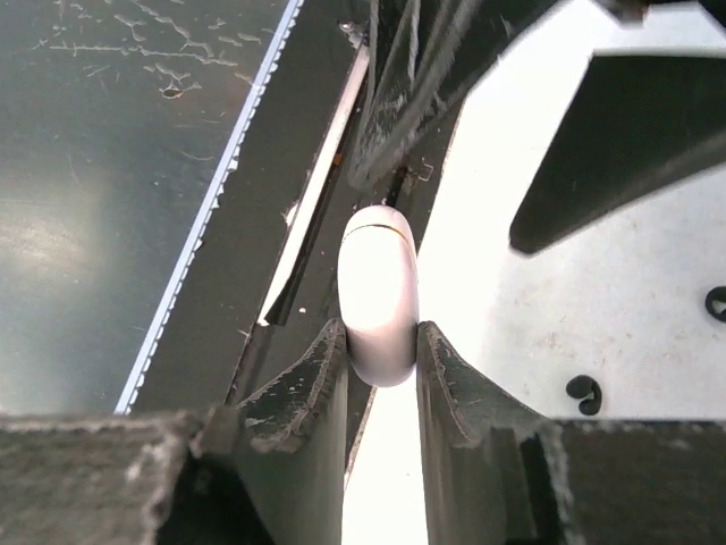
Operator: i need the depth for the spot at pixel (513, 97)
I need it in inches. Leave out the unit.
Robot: 15.1
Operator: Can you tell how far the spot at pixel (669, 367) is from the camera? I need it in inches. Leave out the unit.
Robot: 13.0
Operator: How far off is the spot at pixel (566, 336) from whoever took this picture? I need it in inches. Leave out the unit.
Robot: 13.3
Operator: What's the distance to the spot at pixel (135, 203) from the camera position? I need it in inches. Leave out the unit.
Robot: 14.5
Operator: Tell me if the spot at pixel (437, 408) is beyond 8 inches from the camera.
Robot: no
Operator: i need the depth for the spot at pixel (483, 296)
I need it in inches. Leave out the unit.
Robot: 13.6
